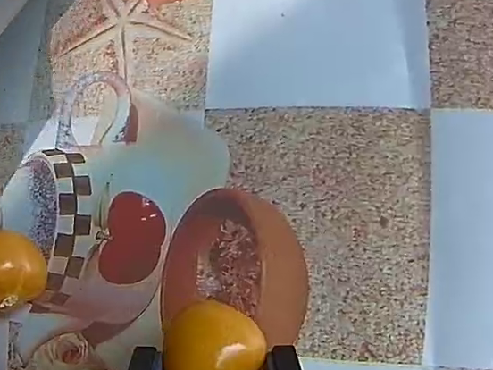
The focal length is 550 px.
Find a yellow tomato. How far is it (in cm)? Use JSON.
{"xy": [5, 269], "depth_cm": 14.9}
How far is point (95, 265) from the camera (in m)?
0.161
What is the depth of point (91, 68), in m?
0.169
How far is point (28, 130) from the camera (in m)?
0.174
